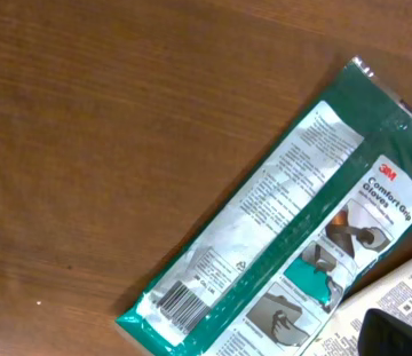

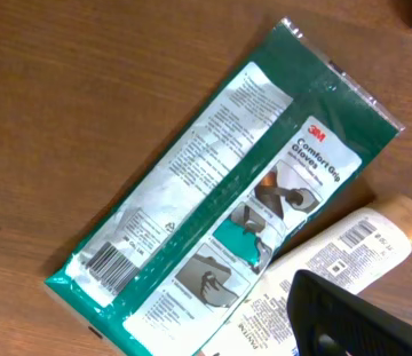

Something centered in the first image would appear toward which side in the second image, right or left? left
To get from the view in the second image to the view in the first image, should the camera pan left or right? left
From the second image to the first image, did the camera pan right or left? left
